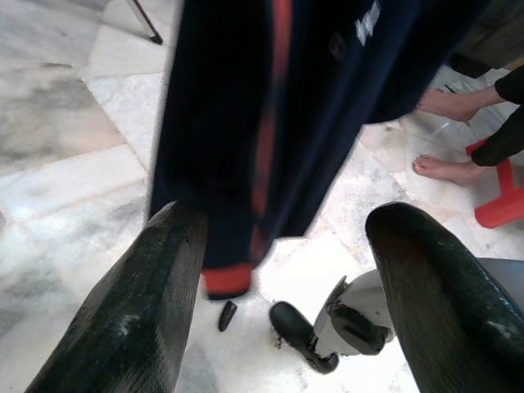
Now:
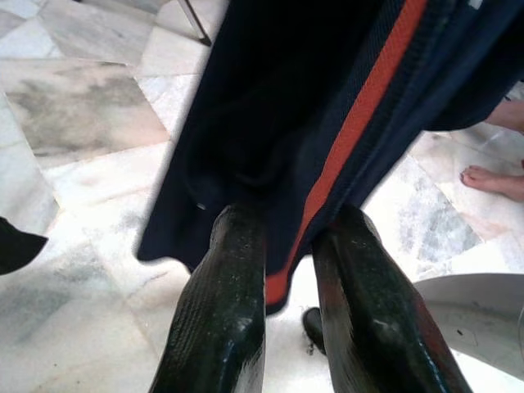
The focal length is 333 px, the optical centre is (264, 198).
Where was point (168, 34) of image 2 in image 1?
[116, 33]
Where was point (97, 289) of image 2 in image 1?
[54, 303]
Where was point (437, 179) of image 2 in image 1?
[391, 169]
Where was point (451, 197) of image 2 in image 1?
[405, 186]
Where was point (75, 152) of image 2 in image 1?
[21, 161]
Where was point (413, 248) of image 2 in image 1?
hidden
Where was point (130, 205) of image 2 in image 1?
[86, 213]
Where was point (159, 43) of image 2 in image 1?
[107, 42]
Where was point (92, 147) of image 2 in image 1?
[40, 155]
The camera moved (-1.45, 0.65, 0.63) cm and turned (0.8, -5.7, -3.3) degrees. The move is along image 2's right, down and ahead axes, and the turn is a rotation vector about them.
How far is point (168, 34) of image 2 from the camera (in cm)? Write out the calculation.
Same point in image 1: (116, 33)
Lens distortion: small
Without the rotation = (116, 33) rotated by (-0.8, 5.7, 3.3) degrees = (164, 38)
Parallax in x = 164 - 168 = -4 px, too small to triangulate
Depth by eye: about 100.8 cm
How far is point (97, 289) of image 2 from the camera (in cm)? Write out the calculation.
Same point in image 1: (54, 303)
Lens distortion: small
Without the rotation = (54, 303) rotated by (-0.8, 5.7, 3.3) degrees = (92, 291)
Parallax in x = 92 - 97 = -5 px, too small to triangulate
Depth by eye: about 67.7 cm
